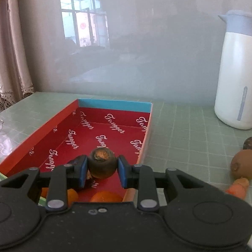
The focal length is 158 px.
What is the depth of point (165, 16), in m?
0.33
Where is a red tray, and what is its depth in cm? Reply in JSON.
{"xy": [55, 132], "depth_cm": 29.0}
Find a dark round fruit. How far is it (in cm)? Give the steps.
Location: (101, 163)
Edge pixels: (102, 147), (102, 179)
Apparent size = 179 − 147 = 32 px
Physical size ≈ 2.7 cm
Distance = focal length × physical size / apparent size = 158 × 2.7 / 32 = 13.3 cm
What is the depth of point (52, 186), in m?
0.07
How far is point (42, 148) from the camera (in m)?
0.26
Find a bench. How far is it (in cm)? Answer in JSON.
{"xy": [180, 130], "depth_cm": 30.0}
